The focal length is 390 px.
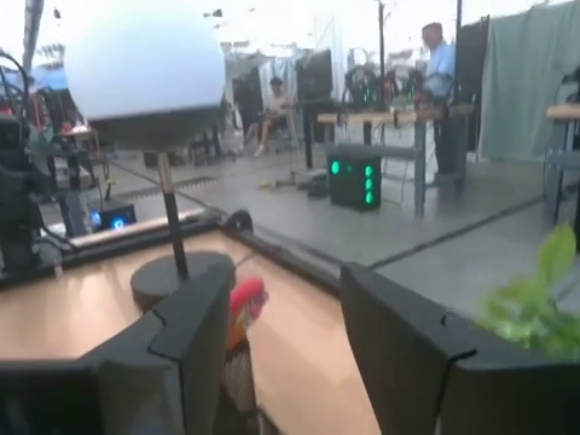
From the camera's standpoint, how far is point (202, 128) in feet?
1.628

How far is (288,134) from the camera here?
493.3 centimetres

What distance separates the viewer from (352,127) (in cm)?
373.1

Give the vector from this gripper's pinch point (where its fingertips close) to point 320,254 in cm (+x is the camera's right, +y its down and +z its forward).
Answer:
(18.7, 21.6, 243.4)

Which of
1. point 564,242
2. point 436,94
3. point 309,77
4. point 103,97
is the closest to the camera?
point 564,242

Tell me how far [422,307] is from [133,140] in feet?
1.498

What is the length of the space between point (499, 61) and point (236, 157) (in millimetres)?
3046

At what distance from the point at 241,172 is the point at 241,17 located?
1811 mm

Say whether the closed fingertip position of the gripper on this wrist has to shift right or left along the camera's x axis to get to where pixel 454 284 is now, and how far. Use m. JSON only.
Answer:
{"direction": "right", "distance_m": 0.826}

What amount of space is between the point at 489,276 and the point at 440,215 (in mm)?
986

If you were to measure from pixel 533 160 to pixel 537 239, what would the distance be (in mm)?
1887

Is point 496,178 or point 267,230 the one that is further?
point 496,178

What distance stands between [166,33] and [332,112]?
10.828 feet

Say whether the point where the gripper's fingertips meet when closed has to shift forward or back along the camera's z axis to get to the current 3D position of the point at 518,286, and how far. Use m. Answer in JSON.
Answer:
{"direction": "forward", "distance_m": 0.103}

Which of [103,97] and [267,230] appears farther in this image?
[267,230]

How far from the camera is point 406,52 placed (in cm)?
387.3

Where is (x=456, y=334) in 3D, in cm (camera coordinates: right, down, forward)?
(2.7, 1.9, 6.8)

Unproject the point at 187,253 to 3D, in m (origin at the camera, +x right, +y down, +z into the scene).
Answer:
(-0.165, 0.057, 0.621)

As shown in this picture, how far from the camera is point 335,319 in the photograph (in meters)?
0.461

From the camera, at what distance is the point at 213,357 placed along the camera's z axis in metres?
0.079

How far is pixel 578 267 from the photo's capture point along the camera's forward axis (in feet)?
7.283

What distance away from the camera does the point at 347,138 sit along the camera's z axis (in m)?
3.814

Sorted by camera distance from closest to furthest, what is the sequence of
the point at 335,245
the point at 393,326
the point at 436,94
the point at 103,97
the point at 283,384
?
1. the point at 393,326
2. the point at 283,384
3. the point at 103,97
4. the point at 335,245
5. the point at 436,94

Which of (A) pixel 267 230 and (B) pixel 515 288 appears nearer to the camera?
(B) pixel 515 288

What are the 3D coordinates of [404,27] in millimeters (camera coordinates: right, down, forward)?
(1062, -1792, 3807)

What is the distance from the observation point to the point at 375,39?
155.75 inches

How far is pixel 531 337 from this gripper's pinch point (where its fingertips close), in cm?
13.9
